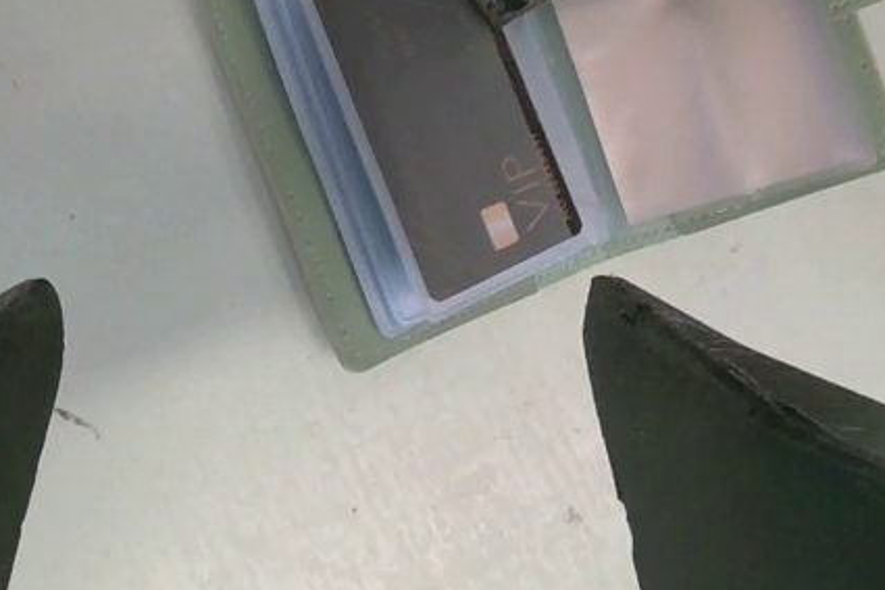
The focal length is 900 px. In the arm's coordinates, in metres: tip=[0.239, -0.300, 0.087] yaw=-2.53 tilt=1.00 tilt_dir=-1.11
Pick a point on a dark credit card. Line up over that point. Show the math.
Dark credit card: pixel (465, 161)
Going straight down, the gripper lands at: (255, 297)
Error right in the picture ≈ 0.051 m
Error up in the picture ≈ 0.034 m
Picture right, in the arm's axes = (cos(yaw), sin(yaw)) = (cos(-2.53), sin(-2.53)) = (-0.819, -0.574)
Picture up, in the arm's axes = (-sin(yaw), cos(yaw)) = (0.574, -0.819)
Move = error right * picture right + error up * picture up = 0.051 * (-0.819, -0.574) + 0.034 * (0.574, -0.819) = (-0.022, -0.057) m
New position = tip + move = (0.239, -0.300) + (-0.022, -0.057) = (0.217, -0.357) m
Length of the move = sqrt((-0.022)^2 + (-0.057)^2) = 0.061 m
Lined up before the move (within 0.02 m)? 0.061 >= 0.02, so no
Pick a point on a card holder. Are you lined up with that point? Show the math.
Card holder: pixel (380, 311)
Going straight down, the gripper lands at: (255, 297)
Error right in the picture ≈ 0.029 m
Error up in the picture ≈ -0.003 m
Picture right, in the arm's axes = (cos(yaw), sin(yaw)) = (cos(-2.53), sin(-2.53)) = (-0.819, -0.574)
Picture up, in the arm's axes = (-sin(yaw), cos(yaw)) = (0.574, -0.819)
Move = error right * picture right + error up * picture up = 0.029 * (-0.819, -0.574) + (-0.003) * (0.574, -0.819) = (-0.025, -0.014) m
New position = tip + move = (0.239, -0.300) + (-0.025, -0.014) = (0.214, -0.314) m
Length of the move = sqrt((-0.025)^2 + (-0.014)^2) = 0.029 m
Lined up (within 0.02 m)? 0.029 >= 0.02, so no
